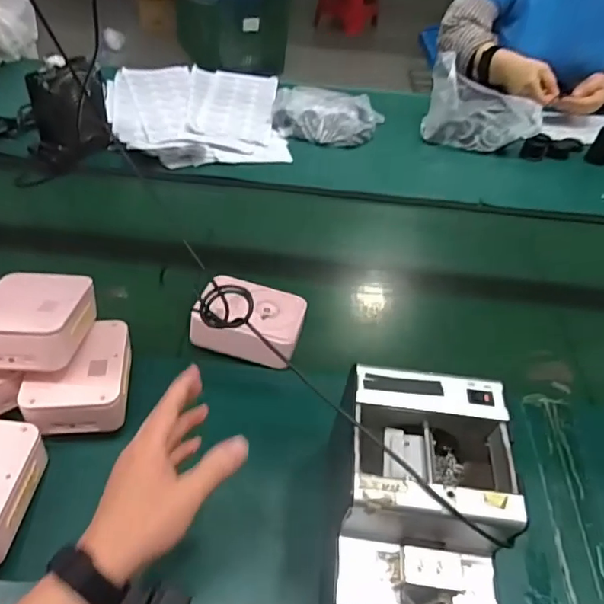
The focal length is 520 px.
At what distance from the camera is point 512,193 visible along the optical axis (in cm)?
101.3

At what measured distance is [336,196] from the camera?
3.147 feet

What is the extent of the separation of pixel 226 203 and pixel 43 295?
50.2 cm

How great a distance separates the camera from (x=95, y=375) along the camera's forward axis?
0.509 m

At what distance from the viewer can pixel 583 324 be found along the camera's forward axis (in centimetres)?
112.8

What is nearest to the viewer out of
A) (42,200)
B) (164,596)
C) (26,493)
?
(164,596)

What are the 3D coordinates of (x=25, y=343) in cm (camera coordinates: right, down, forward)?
(-25.7, 3.9, 45.6)

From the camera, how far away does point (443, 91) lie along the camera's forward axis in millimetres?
1035

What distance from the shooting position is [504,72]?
1141 mm

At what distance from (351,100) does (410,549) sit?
2.853 ft

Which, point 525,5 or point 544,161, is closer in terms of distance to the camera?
point 544,161

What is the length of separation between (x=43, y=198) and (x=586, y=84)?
3.527ft

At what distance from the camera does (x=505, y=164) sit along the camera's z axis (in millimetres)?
1050

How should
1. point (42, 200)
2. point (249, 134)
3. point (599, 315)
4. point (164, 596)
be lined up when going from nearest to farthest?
point (164, 596)
point (42, 200)
point (249, 134)
point (599, 315)

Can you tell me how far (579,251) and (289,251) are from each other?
0.604m

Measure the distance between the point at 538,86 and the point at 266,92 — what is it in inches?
21.34

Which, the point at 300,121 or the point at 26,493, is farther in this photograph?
the point at 300,121

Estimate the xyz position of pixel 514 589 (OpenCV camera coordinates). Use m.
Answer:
(0.194, 0.264, 0.469)

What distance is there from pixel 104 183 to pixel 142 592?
754 mm

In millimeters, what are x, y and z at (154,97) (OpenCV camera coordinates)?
(-297, -403, 1045)

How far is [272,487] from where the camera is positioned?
0.488 m

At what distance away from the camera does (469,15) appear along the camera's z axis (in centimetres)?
119.7
